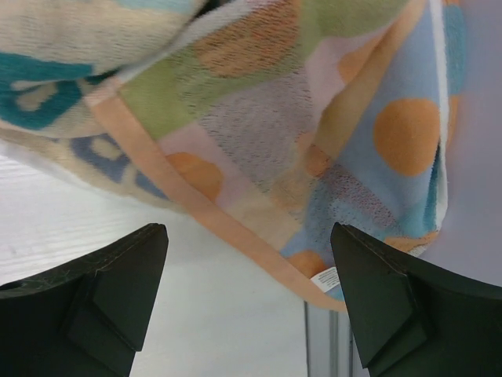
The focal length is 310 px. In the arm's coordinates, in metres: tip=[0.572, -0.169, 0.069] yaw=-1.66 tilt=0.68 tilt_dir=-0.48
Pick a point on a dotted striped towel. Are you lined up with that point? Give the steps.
Dotted striped towel: at (314, 118)
Where the gripper would land, going straight down: (226, 205)
Error right in the picture ~ 0.050 m
Error up in the picture ~ 0.051 m
Picture right, in the arm's axes = (cos(yaw), sin(yaw)) = (cos(-1.66), sin(-1.66)) = (-0.089, -0.996)
Picture up, in the arm's axes = (-sin(yaw), cos(yaw)) = (0.996, -0.089)
Move = error right * picture right + error up * picture up = 0.050 * (-0.089, -0.996) + 0.051 * (0.996, -0.089) = (0.046, -0.054) m
New position = tip + move = (0.572, -0.169) + (0.046, -0.054) = (0.618, -0.223) m
Distance to move = sqrt(0.046**2 + (-0.054)**2) = 0.071 m
Lined up (within 0.02 m)? 0.071 >= 0.02, so no
